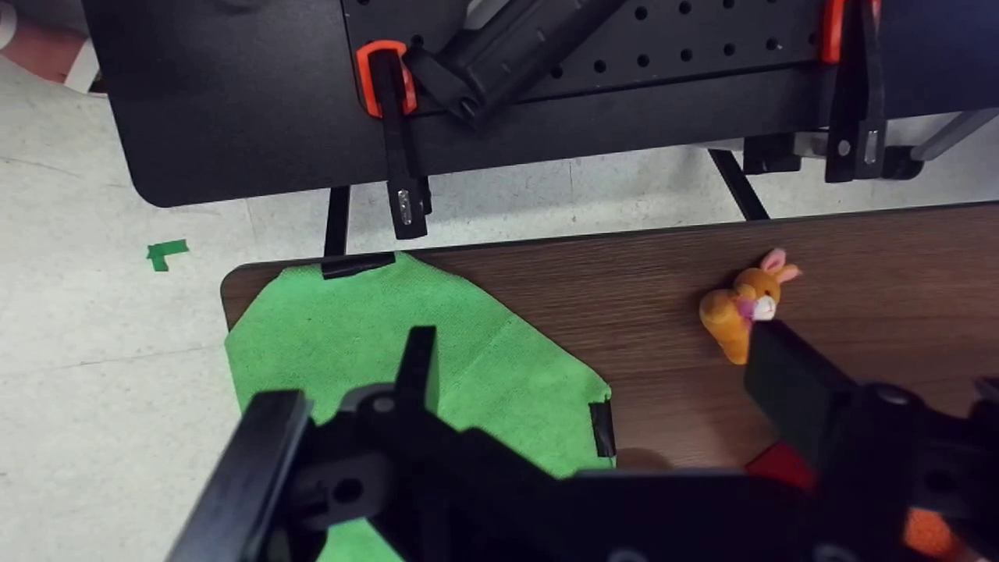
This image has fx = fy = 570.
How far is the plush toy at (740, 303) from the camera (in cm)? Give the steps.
Actual size ≈ 7.8 cm
Opposite edges: (717, 343), (771, 251)
Size in the image = √((771 - 717)² + (343 - 251)²) = 107 px
Depth = focal length × actual size / size in the image = 570 × 7.8 / 107 = 41.6 cm
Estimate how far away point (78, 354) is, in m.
1.114
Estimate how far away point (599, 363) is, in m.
0.438
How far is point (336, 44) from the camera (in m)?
0.346
